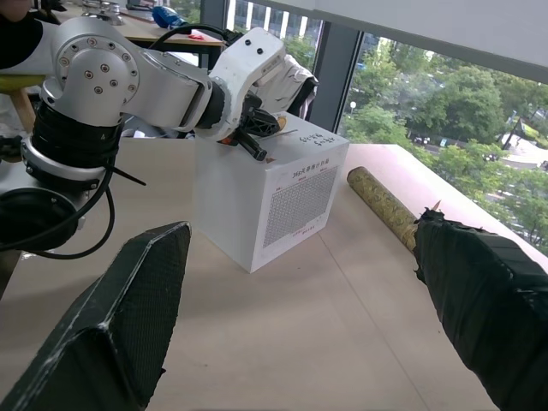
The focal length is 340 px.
Q1. Estimate depth: the box at x=274, y=201. Round it. Tell me briefly.
A1. 0.37 metres or so.

Q2. Depth estimate for the spot at x=274, y=135, please. Round it. Tell me briefly.
A2. Approximately 0.42 metres.

Q3. So how far away from us is the spot at x=244, y=264 in this picture? Round it. Tell me briefly.
A3. Approximately 0.41 metres.

Q4. Say the depth of the spot at x=37, y=145. Round it. Tell me briefly.
A4. Depth: 0.26 metres.

Q5. Measure the straight-line distance from the box at x=274, y=201 to the spot at x=531, y=377. Round it. Tell me briefly.
A5. About 0.31 metres, straight-line.

Q6. The spot at x=303, y=316 nearer to the lens than the spot at x=224, y=55? Return a boolean.
A6. False

